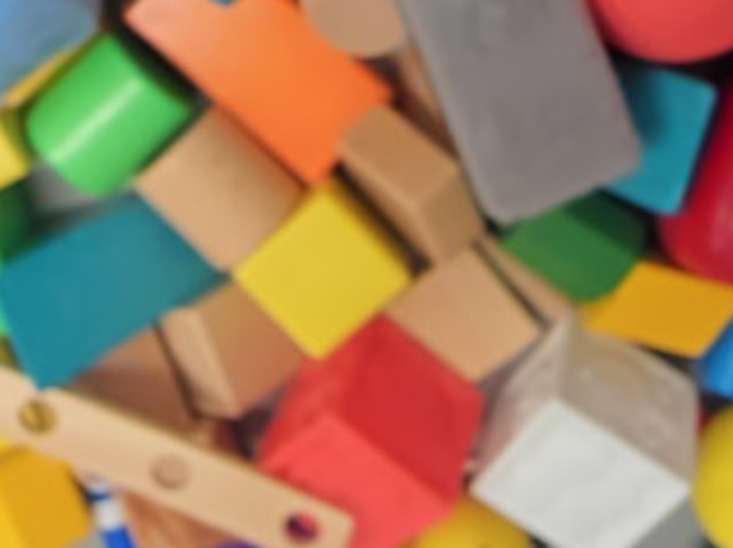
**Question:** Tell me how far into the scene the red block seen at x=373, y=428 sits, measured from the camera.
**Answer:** 39.7 cm

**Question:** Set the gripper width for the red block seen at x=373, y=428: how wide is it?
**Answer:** 6.7 cm

